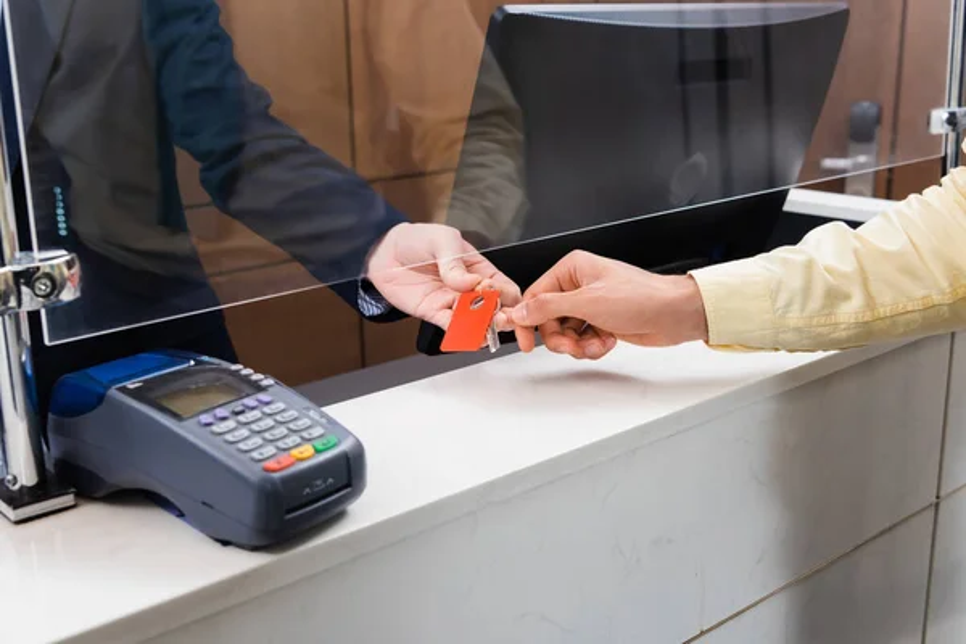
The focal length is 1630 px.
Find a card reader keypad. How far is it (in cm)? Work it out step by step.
Position in the image: (269, 429)
Opposite edges: (200, 416), (332, 448)
Span in the image = √((332 - 200)² + (448 - 416)²) = 136 px
Actual span ≈ 8.2 cm
Distance = focal length · actual span / span in the image = 1630 · 8.2 / 136 = 98.3 cm
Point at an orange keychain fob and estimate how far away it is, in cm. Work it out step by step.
Position in the image: (470, 321)
Opposite edges: (451, 351), (491, 288)
Span in the image = √((491 - 451)² + (351 - 288)²) = 75 px
Actual span ≈ 5.5 cm
Distance = focal length · actual span / span in the image = 1630 · 5.5 / 75 = 119.5 cm
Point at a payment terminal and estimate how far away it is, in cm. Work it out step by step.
Position in the image: (206, 445)
Opposite edges: (52, 406), (364, 487)
Span in the image = √((364 - 52)² + (487 - 406)²) = 322 px
Actual span ≈ 19.5 cm
Distance = focal length · actual span / span in the image = 1630 · 19.5 / 322 = 98.7 cm
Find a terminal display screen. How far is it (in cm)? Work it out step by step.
Position in the image: (198, 398)
Opposite edges: (158, 403), (245, 392)
Span in the image = √((245 - 158)² + (403 - 392)²) = 88 px
Actual span ≈ 5.4 cm
Distance = focal length · actual span / span in the image = 1630 · 5.4 / 88 = 100.0 cm
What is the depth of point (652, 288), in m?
1.211
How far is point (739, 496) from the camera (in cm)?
122.3
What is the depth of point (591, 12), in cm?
121.1
